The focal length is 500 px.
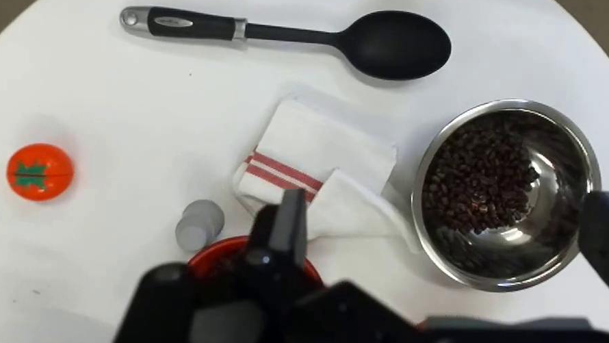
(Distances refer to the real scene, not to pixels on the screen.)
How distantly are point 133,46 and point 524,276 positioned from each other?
1.531ft

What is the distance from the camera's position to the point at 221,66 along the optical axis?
549 mm

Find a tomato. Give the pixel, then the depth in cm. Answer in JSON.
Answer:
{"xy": [41, 172], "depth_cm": 54.1}

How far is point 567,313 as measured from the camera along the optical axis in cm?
58.6

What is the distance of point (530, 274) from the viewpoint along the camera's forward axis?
1.581 ft

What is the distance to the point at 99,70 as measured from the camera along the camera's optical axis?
21.65 inches

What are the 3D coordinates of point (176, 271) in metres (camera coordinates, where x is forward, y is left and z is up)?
(0.110, 0.027, -0.021)

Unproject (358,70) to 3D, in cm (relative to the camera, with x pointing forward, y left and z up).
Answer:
(53.0, -5.8, 10.9)

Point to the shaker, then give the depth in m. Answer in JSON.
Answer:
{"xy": [198, 224], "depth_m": 0.521}

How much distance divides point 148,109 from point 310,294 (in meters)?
0.49

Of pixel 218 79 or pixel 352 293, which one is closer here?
pixel 352 293

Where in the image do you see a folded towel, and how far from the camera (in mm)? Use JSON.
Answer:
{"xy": [333, 137], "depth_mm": 533}

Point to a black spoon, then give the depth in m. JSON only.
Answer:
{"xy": [395, 44], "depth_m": 0.515}

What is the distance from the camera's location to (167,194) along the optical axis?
57.0 cm

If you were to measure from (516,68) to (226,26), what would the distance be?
1.057 ft

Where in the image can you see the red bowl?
(216, 250)

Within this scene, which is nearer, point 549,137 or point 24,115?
point 549,137

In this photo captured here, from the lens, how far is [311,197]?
1.734 ft

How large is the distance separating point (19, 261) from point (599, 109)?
67.1 centimetres

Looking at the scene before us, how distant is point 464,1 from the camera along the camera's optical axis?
535 millimetres

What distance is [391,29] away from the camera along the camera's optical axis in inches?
20.21

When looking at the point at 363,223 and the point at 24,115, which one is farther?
the point at 24,115
